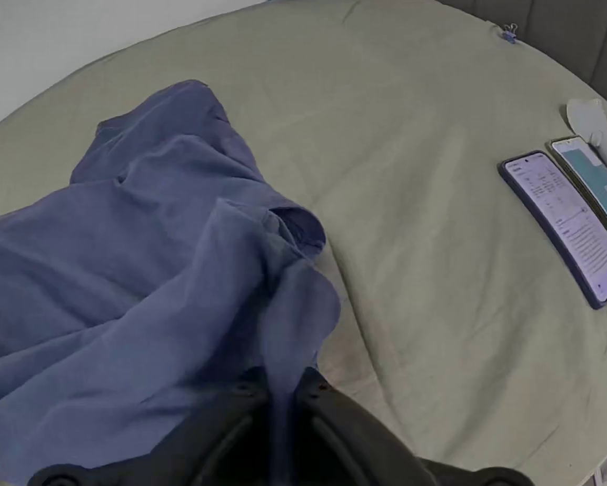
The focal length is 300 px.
Operator: between the surface at column 264, row 138 and the surface at column 42, row 274 which is further from camera
Robot: surface at column 264, row 138
Operator: Next: the surface at column 487, row 133 or the surface at column 387, row 413, which is closer to the camera?
Robot: surface at column 387, row 413
Operator: The surface at column 536, row 268 — depth? Report lengths in cm. Just the number.
Robot: 19.1
Operator: Compute the depth of the surface at column 435, row 196 in camera coordinates. Report lengths in cm. Just the number.
Robot: 23.4
